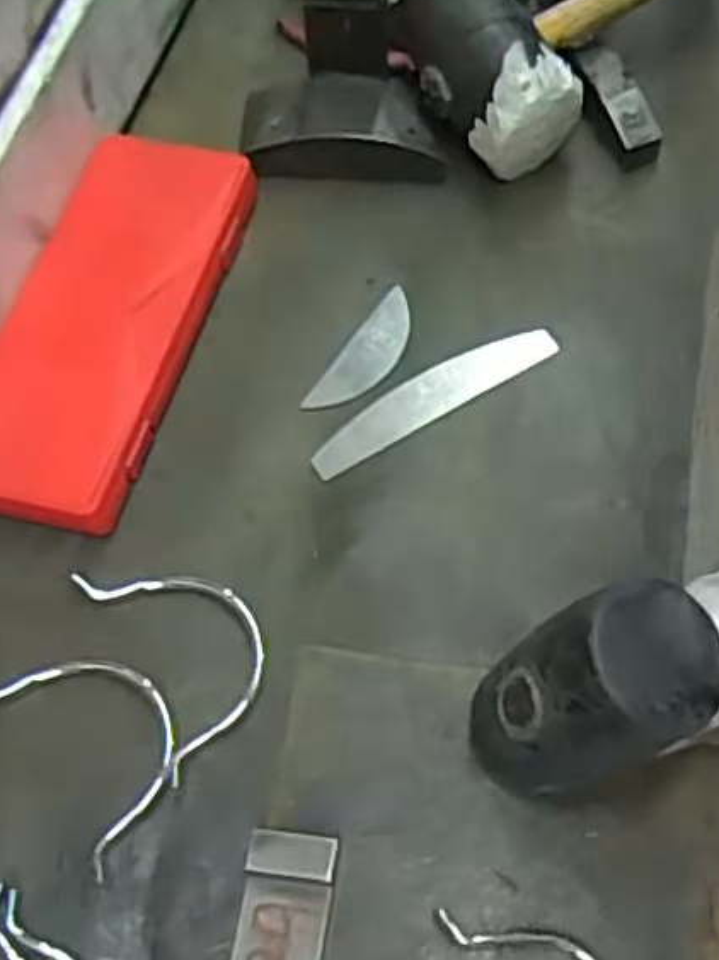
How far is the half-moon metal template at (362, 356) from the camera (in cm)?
59.0
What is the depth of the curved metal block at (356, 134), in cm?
63.4
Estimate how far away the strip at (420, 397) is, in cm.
57.9
